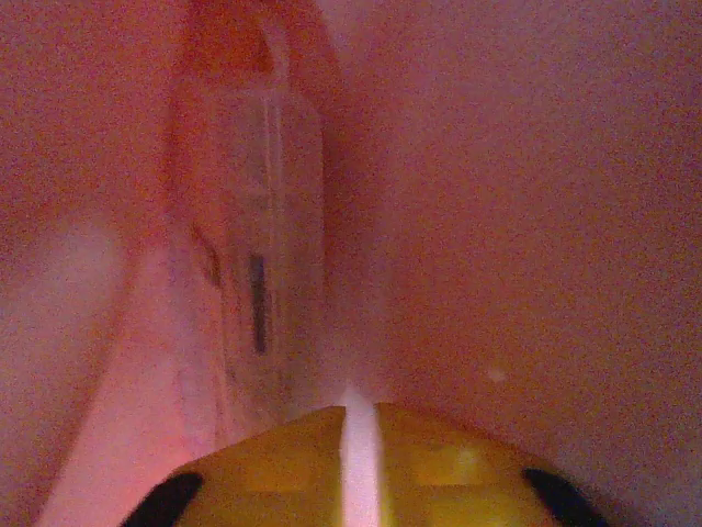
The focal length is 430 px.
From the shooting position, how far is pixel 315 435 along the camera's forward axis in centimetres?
7.5

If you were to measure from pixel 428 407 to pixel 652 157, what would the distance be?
0.056 m

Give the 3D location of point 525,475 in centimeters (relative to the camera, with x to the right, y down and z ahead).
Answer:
(2.5, 3.0, 6.1)

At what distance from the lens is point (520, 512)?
5.6 cm

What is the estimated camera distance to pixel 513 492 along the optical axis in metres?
0.058

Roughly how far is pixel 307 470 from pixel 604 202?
0.056m

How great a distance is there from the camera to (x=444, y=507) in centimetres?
5.6

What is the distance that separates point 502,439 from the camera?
0.072 meters

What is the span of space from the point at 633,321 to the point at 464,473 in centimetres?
3.5

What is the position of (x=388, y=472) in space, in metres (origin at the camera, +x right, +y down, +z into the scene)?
(0.006, 0.032, 0.067)

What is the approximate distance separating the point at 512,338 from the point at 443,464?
2.3 cm

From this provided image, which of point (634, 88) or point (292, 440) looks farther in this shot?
point (292, 440)

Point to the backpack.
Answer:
[494, 220]

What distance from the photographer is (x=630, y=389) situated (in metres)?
0.057

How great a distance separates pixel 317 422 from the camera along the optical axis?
3.18 inches

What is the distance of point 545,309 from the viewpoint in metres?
0.063
